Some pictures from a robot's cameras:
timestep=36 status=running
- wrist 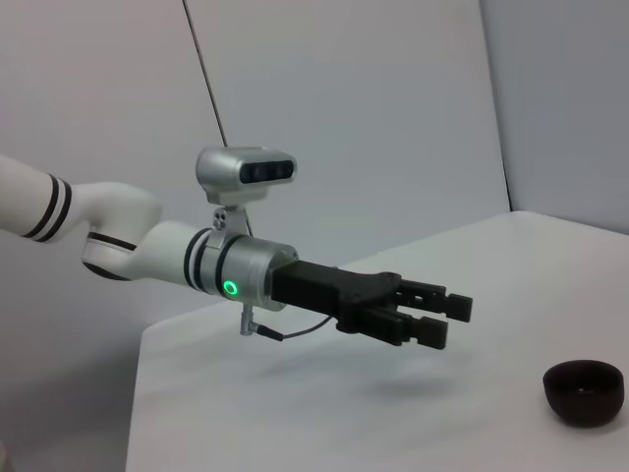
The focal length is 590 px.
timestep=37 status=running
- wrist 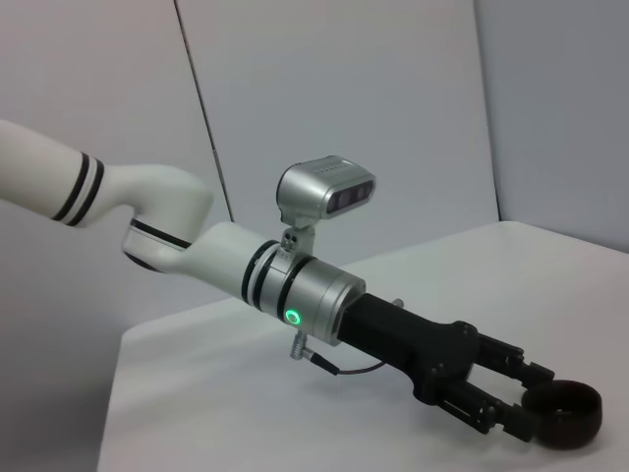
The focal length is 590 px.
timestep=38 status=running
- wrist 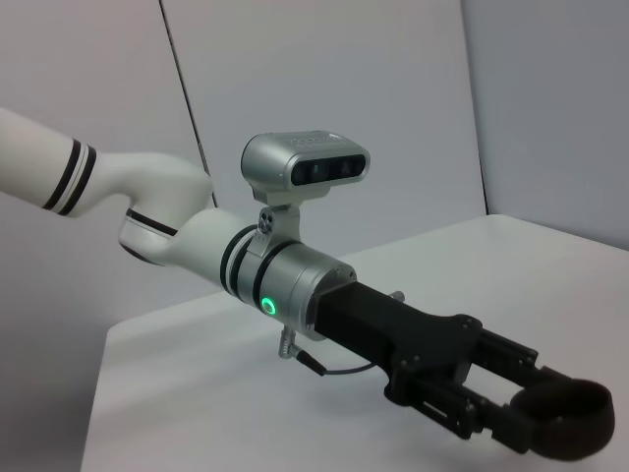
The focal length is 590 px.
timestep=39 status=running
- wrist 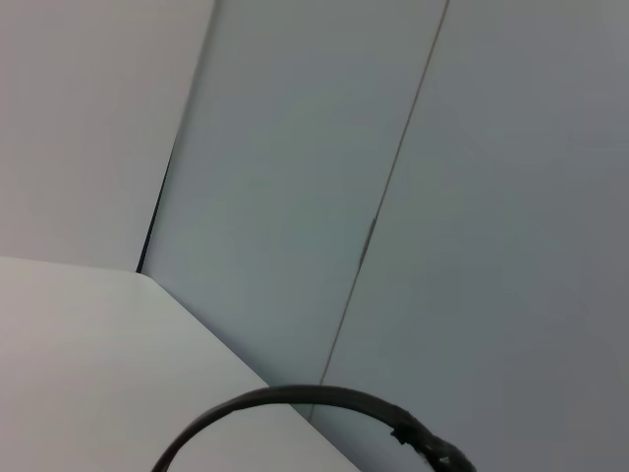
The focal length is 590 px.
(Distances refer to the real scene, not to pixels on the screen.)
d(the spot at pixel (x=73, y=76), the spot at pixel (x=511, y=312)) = 22.0 in
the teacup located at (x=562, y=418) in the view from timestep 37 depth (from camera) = 15.9 in
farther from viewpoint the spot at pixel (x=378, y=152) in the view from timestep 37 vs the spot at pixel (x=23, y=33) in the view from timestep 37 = the spot at pixel (x=378, y=152) in the view from timestep 37
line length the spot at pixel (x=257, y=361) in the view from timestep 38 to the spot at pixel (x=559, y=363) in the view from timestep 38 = 11.1 in
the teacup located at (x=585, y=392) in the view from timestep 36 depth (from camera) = 16.3 in
